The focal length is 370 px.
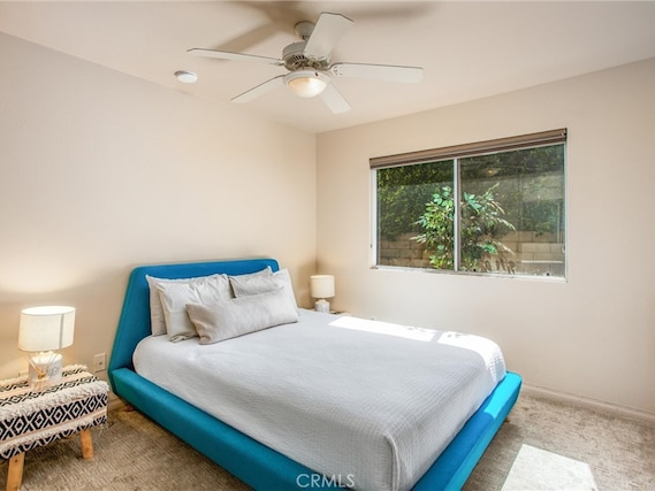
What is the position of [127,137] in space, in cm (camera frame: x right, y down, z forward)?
(-150, -81, 278)

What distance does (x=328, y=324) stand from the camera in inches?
119

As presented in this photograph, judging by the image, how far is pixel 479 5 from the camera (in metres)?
1.95

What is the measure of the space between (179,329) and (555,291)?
287cm

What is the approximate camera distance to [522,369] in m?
3.11

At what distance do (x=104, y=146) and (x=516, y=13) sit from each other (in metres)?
2.75

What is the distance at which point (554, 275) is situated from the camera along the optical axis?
3042mm

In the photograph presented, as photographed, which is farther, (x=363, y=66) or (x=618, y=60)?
(x=618, y=60)

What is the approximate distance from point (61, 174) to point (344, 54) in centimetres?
204

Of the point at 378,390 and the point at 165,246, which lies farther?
the point at 165,246

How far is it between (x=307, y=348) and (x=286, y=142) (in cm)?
249

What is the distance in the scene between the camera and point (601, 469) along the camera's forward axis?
2.08 m

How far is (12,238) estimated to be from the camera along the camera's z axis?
2258 mm

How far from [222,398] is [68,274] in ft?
4.70

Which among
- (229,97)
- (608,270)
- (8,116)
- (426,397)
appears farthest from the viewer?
(229,97)

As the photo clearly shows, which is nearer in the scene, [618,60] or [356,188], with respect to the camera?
[618,60]

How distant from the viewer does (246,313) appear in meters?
2.74

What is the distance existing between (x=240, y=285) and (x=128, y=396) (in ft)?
3.56

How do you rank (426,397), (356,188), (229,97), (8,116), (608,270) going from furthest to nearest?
1. (356,188)
2. (229,97)
3. (608,270)
4. (8,116)
5. (426,397)

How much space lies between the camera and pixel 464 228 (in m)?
3.52

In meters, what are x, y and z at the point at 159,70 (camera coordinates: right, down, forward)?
(-1.23, -1.28, 2.72)

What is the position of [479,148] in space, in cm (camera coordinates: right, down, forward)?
(133, -85, 328)

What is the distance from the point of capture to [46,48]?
7.80 ft
